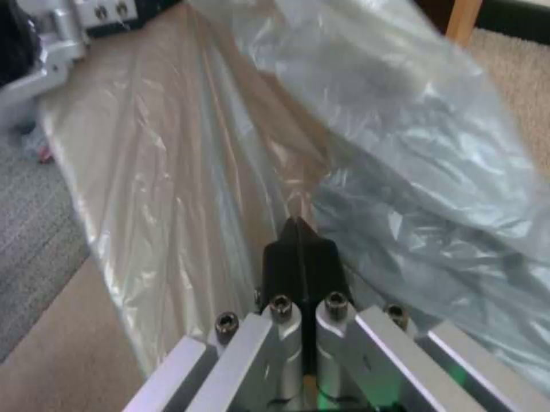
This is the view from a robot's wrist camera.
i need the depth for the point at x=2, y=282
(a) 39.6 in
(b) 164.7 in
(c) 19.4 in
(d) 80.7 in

(c) 19.4 in

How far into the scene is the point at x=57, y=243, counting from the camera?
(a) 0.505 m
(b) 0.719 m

(a) 0.505 m

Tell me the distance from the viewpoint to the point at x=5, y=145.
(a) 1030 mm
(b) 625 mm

(b) 625 mm

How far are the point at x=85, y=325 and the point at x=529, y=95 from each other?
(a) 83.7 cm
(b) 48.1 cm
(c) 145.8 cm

(a) 83.7 cm

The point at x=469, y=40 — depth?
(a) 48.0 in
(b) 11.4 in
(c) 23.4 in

(c) 23.4 in

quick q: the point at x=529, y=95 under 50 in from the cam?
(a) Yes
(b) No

(a) Yes

